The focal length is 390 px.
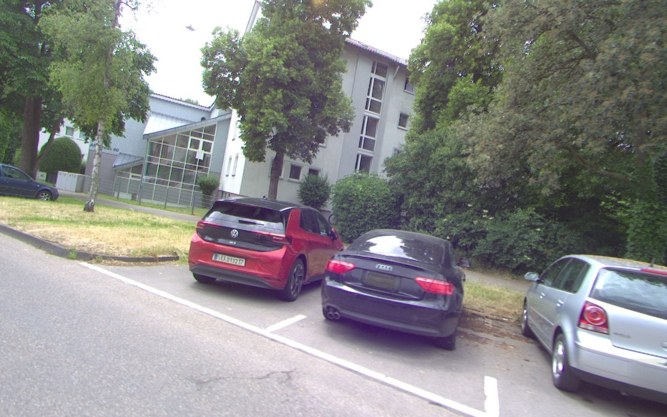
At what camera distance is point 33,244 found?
7.57 m

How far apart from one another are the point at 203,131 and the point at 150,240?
25.2m

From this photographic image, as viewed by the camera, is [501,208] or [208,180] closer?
[501,208]

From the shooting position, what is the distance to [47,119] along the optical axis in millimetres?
23973

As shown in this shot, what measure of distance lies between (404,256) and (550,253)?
982 cm

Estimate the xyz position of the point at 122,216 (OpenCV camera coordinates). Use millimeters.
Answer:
(-7546, 254, 14405)

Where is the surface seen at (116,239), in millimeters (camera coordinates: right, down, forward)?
(-4346, 590, 8063)

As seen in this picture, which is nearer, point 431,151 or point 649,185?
point 649,185

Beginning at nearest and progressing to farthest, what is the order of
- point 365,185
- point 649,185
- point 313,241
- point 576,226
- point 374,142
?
point 313,241 < point 649,185 < point 576,226 < point 365,185 < point 374,142

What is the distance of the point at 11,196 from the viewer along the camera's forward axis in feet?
52.6

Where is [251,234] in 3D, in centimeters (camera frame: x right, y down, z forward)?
(-121, 36, 585)

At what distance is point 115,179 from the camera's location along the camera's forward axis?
33.3 metres

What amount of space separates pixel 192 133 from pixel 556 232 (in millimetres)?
30894

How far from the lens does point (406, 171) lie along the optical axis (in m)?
16.4

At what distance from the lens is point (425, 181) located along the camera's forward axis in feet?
50.8

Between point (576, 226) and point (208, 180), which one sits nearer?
point (576, 226)

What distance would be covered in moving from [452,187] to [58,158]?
31309 millimetres

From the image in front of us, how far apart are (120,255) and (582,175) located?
1263 cm

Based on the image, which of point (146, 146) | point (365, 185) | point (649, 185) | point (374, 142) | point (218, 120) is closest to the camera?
point (649, 185)

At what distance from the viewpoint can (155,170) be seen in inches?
1227

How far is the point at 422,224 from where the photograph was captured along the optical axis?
50.1ft

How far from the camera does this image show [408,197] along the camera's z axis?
16.0 meters

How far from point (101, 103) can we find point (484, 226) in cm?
1345
